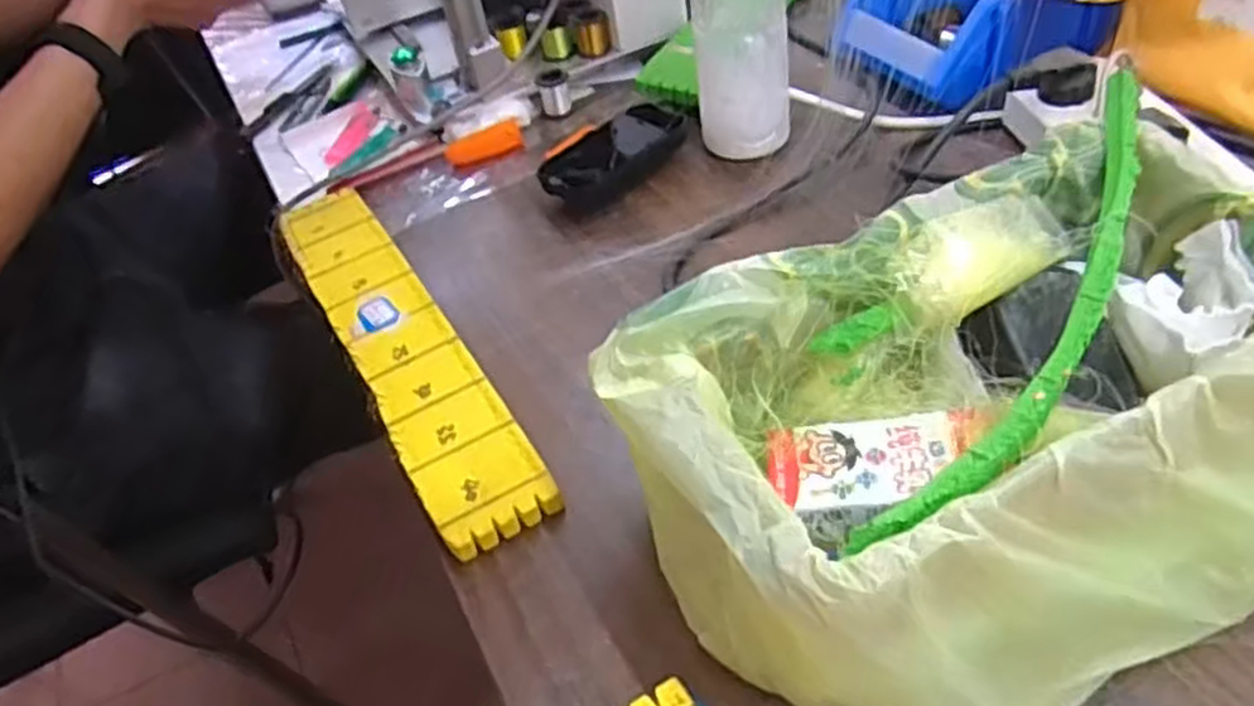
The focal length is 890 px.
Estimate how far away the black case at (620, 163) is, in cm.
63.4
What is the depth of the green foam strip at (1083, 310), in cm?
33.3
